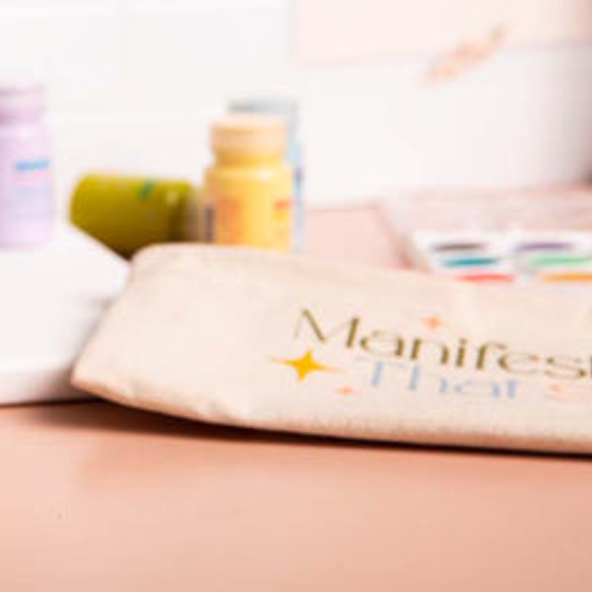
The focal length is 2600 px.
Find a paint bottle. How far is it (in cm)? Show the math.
Position in the image: (10, 167)
Opposite edges: (7, 85), (12, 247)
Size in pixels = sqrt((12 - 7)**2 + (247 - 85)**2) = 162 px
True size ~ 7.4 cm
Distance from the camera = focal length * true size / size in pixels = 2600 * 7.4 / 162 = 118.8 cm
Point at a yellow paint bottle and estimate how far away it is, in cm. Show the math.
Position in the image: (249, 183)
Opposite edges: (244, 114), (253, 247)
Size in pixels = sqrt((253 - 244)**2 + (247 - 114)**2) = 133 px
True size ~ 5.8 cm
Distance from the camera = focal length * true size / size in pixels = 2600 * 5.8 / 133 = 113.4 cm
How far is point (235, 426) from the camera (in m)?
0.931
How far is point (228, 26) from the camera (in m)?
1.329
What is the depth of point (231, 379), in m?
0.935
